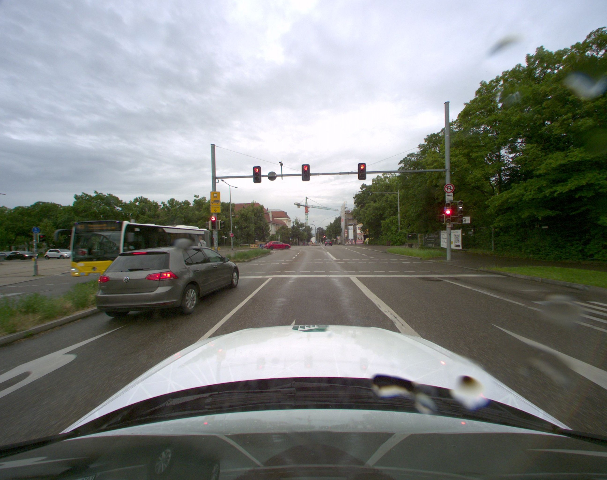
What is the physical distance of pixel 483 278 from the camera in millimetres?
8519

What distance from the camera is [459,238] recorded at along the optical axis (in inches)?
809

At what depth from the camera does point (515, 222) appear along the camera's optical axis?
11927mm

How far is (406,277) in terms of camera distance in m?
8.74

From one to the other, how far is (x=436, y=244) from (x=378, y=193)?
75.7 feet

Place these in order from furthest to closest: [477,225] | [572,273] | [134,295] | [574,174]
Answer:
[477,225]
[574,174]
[572,273]
[134,295]

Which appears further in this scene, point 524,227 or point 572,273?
point 524,227

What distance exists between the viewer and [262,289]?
22.8 ft

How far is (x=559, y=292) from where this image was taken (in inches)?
242

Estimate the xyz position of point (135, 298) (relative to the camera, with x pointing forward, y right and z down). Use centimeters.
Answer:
(411, -312, 107)

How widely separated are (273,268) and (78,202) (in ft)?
195

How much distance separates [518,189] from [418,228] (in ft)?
56.1

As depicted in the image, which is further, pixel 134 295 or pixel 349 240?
pixel 349 240

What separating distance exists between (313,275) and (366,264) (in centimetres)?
516

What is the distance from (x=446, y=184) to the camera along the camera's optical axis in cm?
1433

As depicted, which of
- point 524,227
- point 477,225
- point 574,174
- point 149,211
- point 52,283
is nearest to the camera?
point 574,174

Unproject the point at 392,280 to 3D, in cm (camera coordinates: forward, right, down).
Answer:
(808, 301, 147)

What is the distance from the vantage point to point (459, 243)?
67.6 feet

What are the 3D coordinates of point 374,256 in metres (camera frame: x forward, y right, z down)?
(18.78, 5.52, 1.50)

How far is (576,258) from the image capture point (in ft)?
36.6

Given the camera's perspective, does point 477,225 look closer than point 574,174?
No

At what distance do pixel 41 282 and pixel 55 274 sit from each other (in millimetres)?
5491

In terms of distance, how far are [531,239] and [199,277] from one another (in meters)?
17.5
